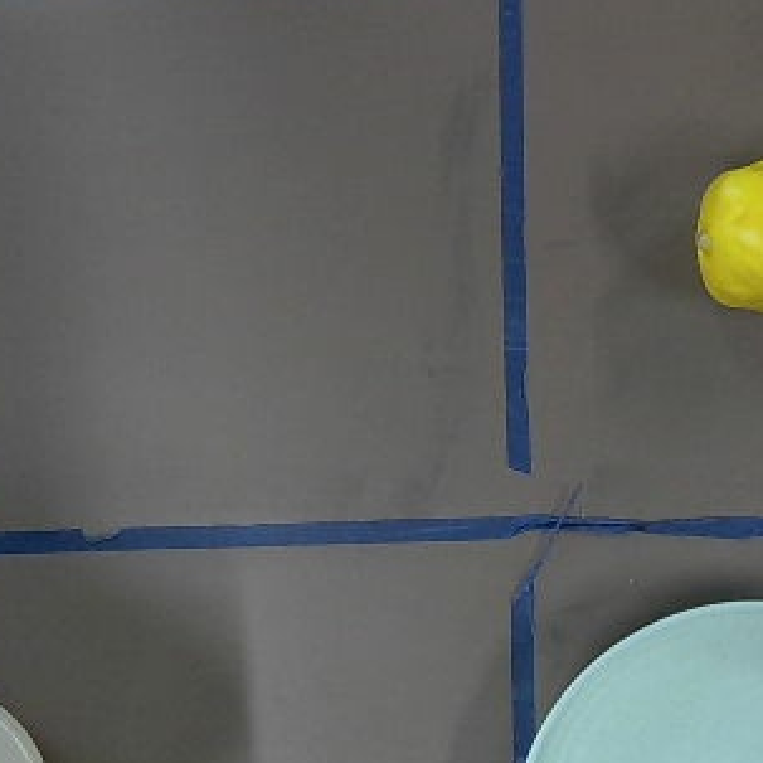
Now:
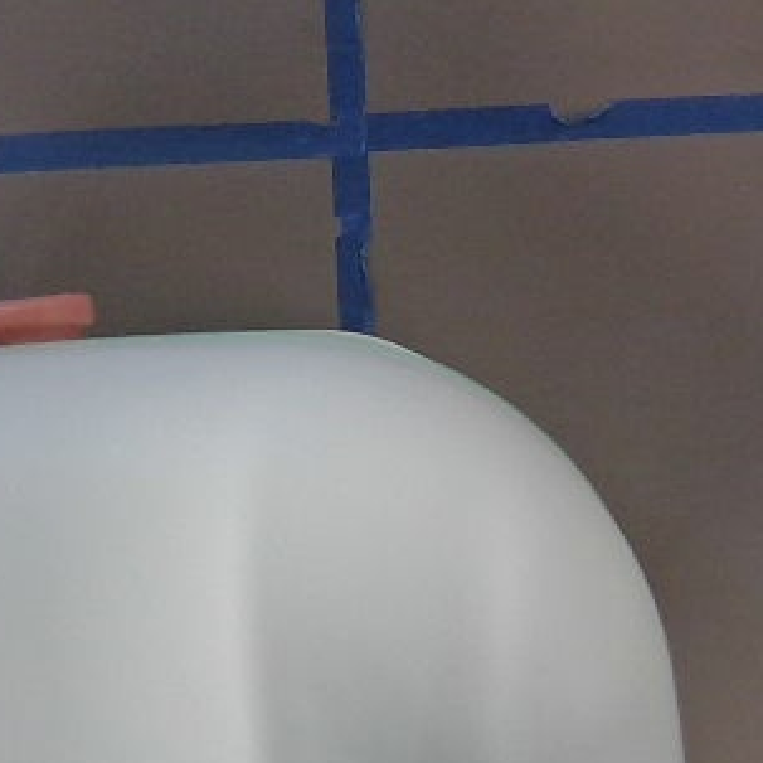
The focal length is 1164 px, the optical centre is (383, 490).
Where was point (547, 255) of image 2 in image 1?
[83, 620]
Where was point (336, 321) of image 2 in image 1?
out of view
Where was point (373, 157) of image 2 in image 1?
out of view
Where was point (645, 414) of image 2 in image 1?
[148, 720]
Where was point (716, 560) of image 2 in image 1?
out of view
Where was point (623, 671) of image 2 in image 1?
out of view
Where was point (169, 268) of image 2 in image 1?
out of view
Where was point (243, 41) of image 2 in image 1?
out of view
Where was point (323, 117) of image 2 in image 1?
out of view
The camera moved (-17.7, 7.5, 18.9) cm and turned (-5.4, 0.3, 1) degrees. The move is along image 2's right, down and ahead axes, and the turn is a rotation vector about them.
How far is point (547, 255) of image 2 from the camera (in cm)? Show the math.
Same point in image 1: (83, 620)
Lens distortion: small
With the camera's turn undone = (83, 620) rotated by (5.4, -0.3, -1) degrees = (80, 515)
Shift in x = 80 - 547 = -467 px
Pixels from centre = 80 - 383 = -303 px
Depth = (focal length × move right - pixels from centre × move ahead) / shift = (1164 × (-17.7) - (-303) × 18.9) / (-467) = (-20602.8 - (-5726.7)) / (-467) = -14876.1 / (-467) = 31.9 cm
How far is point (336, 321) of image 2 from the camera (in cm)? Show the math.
Same point in image 1: out of view, so can't triangulate
Depth ≈ 32.1 cm
